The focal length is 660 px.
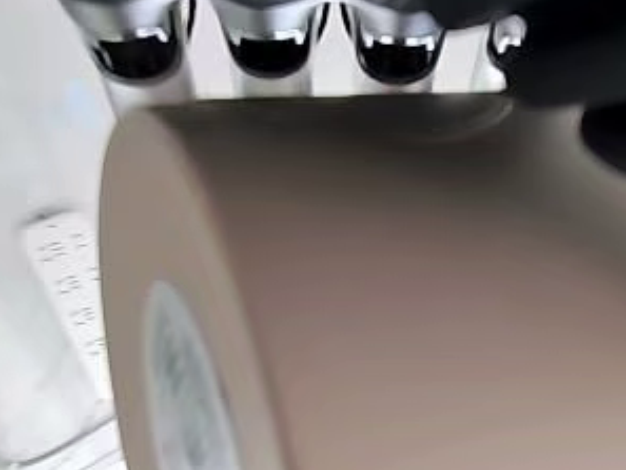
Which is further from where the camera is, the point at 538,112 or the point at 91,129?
the point at 91,129

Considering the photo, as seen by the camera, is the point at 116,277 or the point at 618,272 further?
the point at 116,277

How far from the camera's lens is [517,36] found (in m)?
0.08

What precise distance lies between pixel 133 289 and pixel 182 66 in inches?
1.44

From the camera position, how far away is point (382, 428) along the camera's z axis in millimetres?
68

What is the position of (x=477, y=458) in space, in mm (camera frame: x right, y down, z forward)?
(19, 25, 71)

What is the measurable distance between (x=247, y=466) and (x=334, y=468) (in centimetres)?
1.3

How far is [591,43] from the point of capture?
6.3cm

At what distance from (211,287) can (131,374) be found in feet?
0.14

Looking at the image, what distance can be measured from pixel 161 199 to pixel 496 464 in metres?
0.05

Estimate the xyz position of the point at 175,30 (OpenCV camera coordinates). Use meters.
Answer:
(-0.020, -0.030, 0.106)

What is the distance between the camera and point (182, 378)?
88 mm

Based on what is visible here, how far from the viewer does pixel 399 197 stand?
0.269ft

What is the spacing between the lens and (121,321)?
0.11 meters

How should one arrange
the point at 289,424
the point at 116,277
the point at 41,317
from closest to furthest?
the point at 289,424, the point at 116,277, the point at 41,317

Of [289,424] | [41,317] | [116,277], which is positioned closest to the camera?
[289,424]

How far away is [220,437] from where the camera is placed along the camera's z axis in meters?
0.08

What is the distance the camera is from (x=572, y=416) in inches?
2.93

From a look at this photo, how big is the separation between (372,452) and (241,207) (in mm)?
31

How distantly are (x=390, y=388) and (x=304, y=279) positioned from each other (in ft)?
0.05

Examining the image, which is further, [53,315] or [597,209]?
[53,315]

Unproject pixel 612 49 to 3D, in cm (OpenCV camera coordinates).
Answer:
(2.8, -1.7, 6.1)

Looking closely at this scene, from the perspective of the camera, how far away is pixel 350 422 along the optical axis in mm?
67
